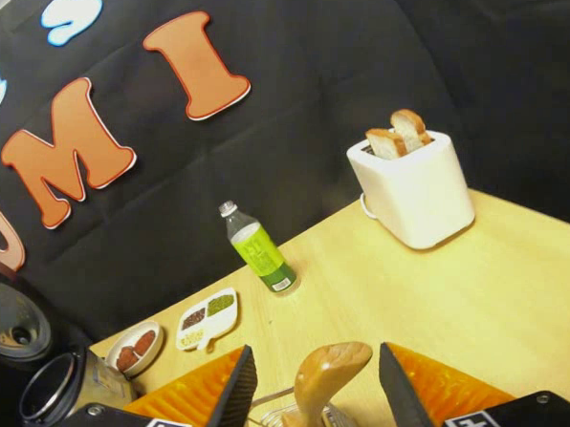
I need to know if the green-labelled bottle located at [259, 248] is closer than 70 centimeters to the camera. Return JSON.

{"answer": true}

I want to know how far the pale wooden table located at [537, 284] is from the camera. (in cm) Return JSON.

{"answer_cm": 23.4}

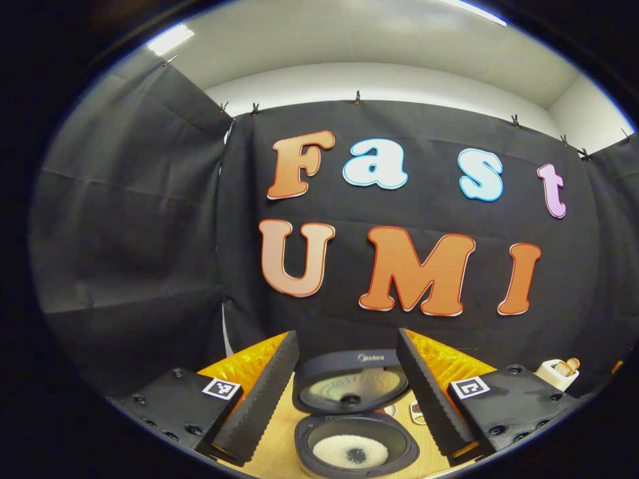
I need to know if the spot at [343, 376] is closer than 39 centimeters to the camera. Return JSON.

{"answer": true}

I want to know how far the rice cooker located at [350, 372] is from the camera. (in cm) Return JSON.

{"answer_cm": 24.3}

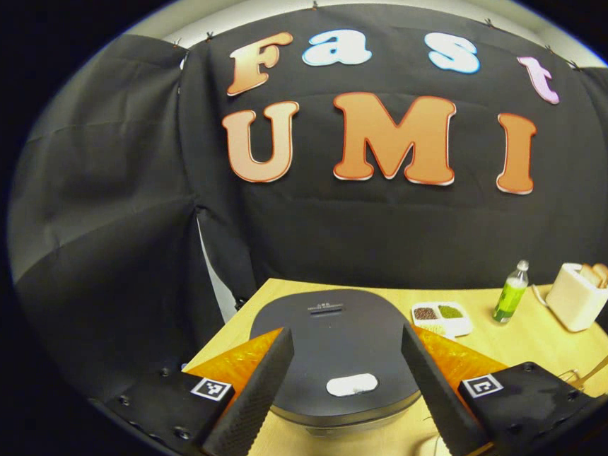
I need to know if the spot at [316, 211] is closer than 160 centimeters to the camera. Return JSON.

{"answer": true}

I want to know how far the white divided dish located at [442, 318] is from the camera. (in cm) Return JSON.

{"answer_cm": 45.9}

